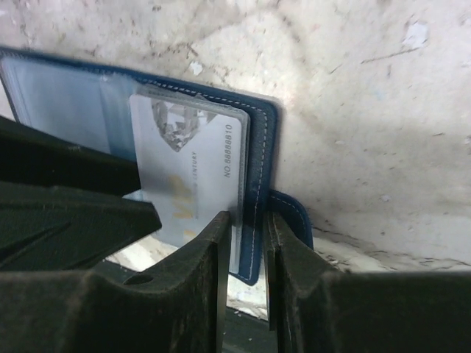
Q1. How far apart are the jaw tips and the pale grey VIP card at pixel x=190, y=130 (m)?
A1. My estimate: 0.048 m.

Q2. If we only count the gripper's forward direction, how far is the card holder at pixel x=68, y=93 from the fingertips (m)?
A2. About 0.061 m.

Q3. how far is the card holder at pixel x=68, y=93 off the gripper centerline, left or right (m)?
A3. Roughly 0.095 m left for the card holder at pixel x=68, y=93.

